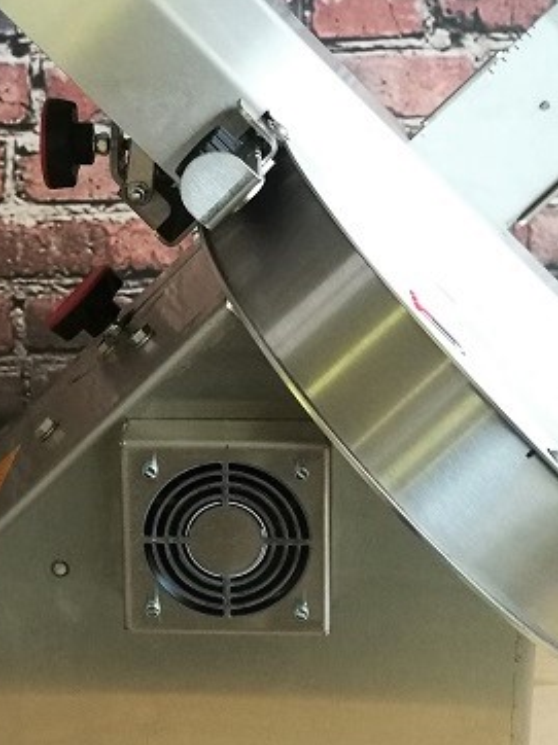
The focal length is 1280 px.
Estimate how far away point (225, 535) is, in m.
0.61
